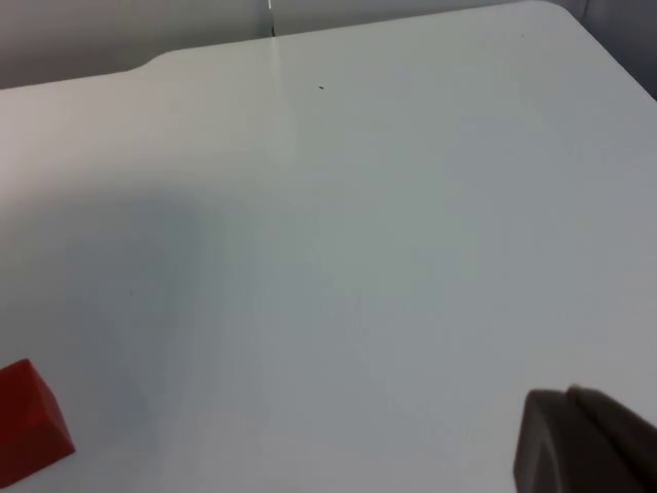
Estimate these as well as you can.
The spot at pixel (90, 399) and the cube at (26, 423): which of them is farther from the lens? the spot at pixel (90, 399)
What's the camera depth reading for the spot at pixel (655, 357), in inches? 17.4 inches
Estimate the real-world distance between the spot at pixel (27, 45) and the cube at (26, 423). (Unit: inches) 20.2 inches
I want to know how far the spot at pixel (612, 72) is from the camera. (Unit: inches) 26.5 inches
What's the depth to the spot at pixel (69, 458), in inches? 16.0 inches
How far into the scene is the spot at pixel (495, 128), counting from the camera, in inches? 24.3 inches
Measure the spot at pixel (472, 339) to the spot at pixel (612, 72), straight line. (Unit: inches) 15.5 inches
